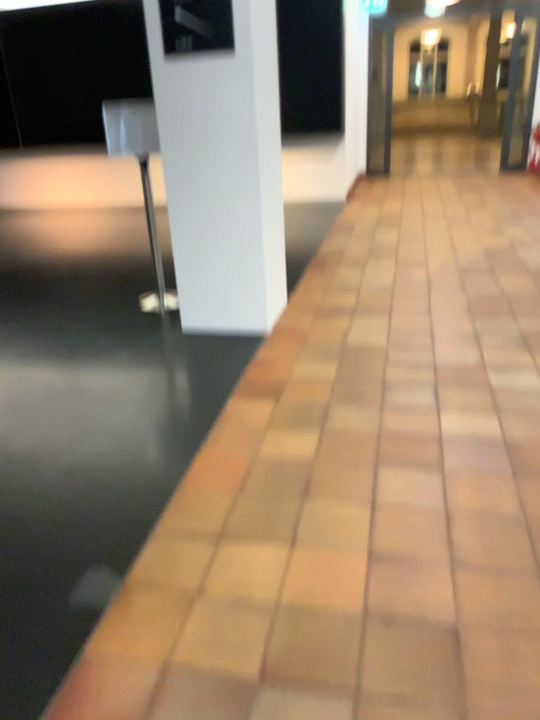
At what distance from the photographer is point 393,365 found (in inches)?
134

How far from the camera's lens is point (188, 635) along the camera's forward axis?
5.57ft

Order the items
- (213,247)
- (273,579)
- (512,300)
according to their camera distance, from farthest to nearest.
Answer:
(512,300)
(213,247)
(273,579)

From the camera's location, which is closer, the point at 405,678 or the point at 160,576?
the point at 405,678

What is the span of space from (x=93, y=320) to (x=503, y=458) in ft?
10.4

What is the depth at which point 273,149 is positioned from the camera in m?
3.79

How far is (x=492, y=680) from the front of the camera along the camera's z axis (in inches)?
59.2

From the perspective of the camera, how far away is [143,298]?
477cm

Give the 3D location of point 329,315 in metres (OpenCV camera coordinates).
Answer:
(0.43, -0.27, 4.26)

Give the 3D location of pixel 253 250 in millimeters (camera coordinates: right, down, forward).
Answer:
(-93, -602, 3525)

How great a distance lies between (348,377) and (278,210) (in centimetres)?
141

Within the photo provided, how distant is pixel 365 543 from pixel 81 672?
951 mm

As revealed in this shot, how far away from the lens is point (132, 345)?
397cm

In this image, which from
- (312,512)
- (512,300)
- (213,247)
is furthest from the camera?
(512,300)

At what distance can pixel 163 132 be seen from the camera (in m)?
3.35

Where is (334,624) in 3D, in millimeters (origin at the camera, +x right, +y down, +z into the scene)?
(188, 777, 1700)

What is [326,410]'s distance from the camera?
9.64 feet

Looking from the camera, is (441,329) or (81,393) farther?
(441,329)

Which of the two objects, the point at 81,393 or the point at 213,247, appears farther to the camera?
the point at 213,247

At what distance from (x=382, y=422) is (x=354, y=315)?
1561 mm

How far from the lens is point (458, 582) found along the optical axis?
182 cm

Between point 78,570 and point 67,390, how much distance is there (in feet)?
5.13

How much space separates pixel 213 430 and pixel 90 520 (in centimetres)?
77
